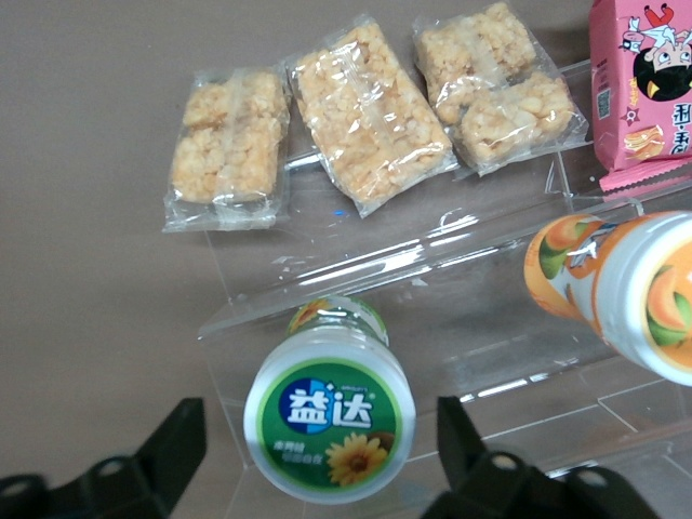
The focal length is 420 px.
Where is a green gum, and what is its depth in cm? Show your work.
Pixel: (329, 411)
Edge pixels: (275, 348), (395, 477)
Size in pixels = sqrt((395 - 275)**2 + (477 - 348)**2) = 176 px
Actual size ~ 5.6 cm
Depth = focal length * actual size / size in pixels = 420 * 5.6 / 176 = 13.4 cm
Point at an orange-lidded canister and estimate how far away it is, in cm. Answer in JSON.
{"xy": [633, 291], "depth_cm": 12.7}
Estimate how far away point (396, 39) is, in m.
0.28
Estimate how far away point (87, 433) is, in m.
0.31
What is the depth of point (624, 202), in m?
0.22
